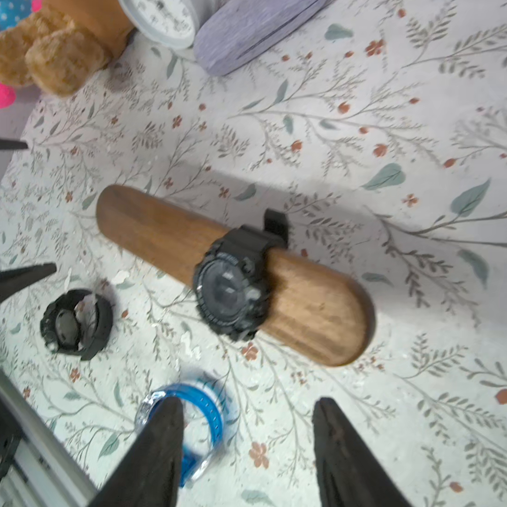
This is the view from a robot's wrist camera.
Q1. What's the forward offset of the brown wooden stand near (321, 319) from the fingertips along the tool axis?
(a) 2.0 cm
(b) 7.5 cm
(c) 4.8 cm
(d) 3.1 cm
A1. b

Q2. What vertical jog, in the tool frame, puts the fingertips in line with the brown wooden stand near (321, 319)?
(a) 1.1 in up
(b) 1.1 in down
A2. b

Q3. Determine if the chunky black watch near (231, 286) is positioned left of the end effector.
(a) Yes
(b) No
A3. a

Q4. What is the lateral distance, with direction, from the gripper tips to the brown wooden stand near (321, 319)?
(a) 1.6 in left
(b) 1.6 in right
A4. b

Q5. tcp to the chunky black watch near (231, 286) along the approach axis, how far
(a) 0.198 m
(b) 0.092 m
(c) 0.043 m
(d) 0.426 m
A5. b

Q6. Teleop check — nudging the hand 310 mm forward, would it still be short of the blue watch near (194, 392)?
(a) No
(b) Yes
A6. a

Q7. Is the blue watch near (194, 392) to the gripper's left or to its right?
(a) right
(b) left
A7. b

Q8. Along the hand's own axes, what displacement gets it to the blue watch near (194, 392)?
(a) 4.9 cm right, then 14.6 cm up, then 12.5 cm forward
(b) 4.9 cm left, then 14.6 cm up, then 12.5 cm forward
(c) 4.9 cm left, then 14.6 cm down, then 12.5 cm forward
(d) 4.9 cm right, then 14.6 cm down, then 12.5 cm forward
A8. c

